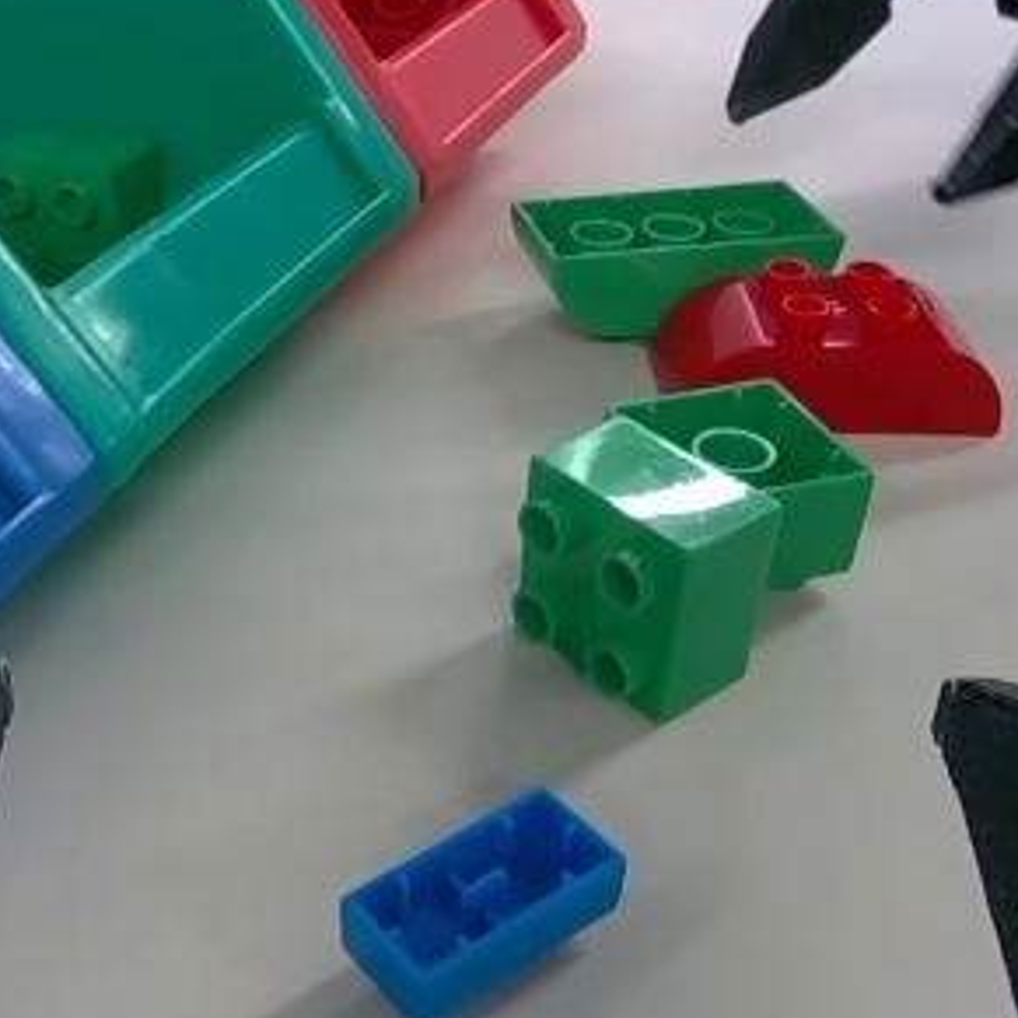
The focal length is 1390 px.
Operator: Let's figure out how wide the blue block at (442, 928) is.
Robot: 1.8 cm or so.
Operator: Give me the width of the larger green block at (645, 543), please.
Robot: The larger green block at (645, 543): about 3.9 cm.
